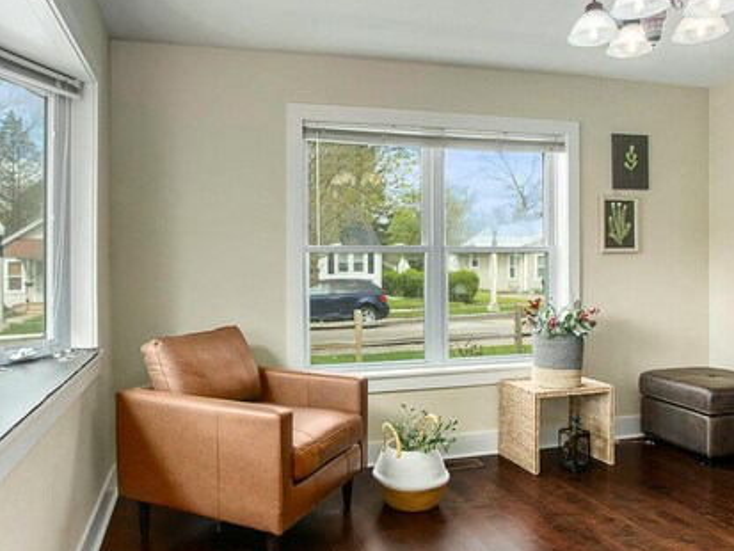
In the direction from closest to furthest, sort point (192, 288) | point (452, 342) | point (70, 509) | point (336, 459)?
point (70, 509), point (336, 459), point (192, 288), point (452, 342)

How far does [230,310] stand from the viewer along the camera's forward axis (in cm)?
322

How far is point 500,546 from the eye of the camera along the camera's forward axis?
2418mm

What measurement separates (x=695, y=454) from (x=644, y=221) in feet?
5.00

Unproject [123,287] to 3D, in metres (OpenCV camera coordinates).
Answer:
(-1.33, 0.06, 3.06)

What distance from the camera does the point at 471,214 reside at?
12.3ft

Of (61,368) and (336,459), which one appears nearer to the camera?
(61,368)

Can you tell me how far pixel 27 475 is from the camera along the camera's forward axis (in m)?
1.54

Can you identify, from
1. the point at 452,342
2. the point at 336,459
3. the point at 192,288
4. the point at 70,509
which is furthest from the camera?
the point at 452,342

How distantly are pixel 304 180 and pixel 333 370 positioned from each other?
3.78 feet

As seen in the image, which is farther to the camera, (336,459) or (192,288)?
(192,288)

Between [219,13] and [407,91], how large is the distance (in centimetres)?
122

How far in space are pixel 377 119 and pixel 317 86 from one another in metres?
0.40

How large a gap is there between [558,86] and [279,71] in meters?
1.82

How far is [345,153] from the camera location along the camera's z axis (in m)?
3.45

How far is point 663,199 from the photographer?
4.06m

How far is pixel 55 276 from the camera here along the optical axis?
2.46 meters

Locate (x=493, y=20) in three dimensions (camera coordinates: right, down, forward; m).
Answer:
(0.64, -1.30, 2.96)

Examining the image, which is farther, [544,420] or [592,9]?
[544,420]

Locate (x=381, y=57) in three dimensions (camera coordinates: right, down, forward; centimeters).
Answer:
(8, -129, 341)

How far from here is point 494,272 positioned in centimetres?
381

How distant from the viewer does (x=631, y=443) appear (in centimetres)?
387

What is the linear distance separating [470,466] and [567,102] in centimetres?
240
